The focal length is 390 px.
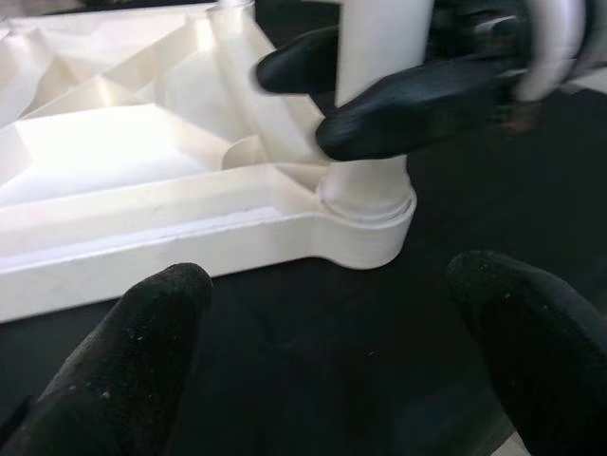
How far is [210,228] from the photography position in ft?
0.608

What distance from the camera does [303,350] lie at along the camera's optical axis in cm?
19.3

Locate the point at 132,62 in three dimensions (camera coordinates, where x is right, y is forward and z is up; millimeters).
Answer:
(-154, 336, 146)

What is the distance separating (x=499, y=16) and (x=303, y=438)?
0.581 ft

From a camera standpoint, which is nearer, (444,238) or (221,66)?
(444,238)

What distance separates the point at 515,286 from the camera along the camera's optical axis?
7.4 centimetres

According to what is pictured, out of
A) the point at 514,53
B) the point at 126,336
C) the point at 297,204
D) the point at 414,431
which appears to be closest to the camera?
the point at 126,336

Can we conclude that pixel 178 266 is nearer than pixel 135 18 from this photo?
Yes

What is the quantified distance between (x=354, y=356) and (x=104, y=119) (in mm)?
224

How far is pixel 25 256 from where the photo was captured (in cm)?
20.1

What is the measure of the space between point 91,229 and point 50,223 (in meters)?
0.019

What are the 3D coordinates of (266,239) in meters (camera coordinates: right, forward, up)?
(-0.022, 0.200, -0.006)

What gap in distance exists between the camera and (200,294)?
0.295 feet

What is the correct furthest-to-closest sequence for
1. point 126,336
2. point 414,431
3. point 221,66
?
point 221,66 → point 414,431 → point 126,336

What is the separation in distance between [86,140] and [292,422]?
21.8 cm

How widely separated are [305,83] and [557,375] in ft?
0.538

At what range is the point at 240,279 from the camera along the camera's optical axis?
8.61 inches

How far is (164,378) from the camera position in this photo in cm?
7.0

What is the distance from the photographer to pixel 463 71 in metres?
0.115

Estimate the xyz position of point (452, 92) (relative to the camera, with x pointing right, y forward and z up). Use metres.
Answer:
(0.042, 0.112, 0.039)

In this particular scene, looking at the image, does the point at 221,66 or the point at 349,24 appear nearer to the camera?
the point at 349,24

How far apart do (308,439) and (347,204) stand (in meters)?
0.107

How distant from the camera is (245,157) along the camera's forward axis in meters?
0.237
